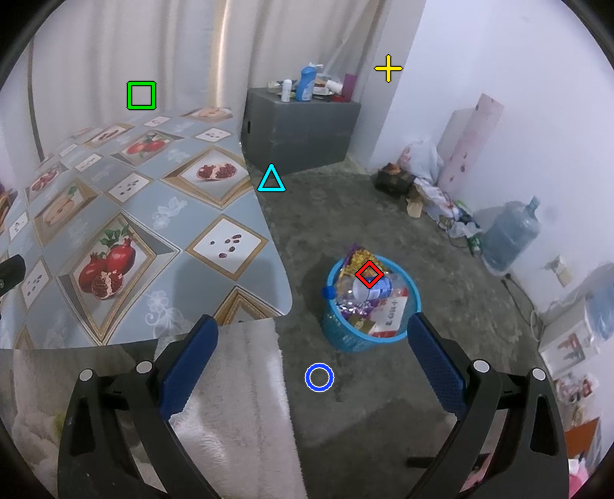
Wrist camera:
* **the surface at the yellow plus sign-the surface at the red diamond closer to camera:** the surface at the red diamond
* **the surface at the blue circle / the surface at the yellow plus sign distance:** 142 centimetres
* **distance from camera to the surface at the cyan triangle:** 108 centimetres
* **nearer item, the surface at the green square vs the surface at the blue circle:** the surface at the blue circle
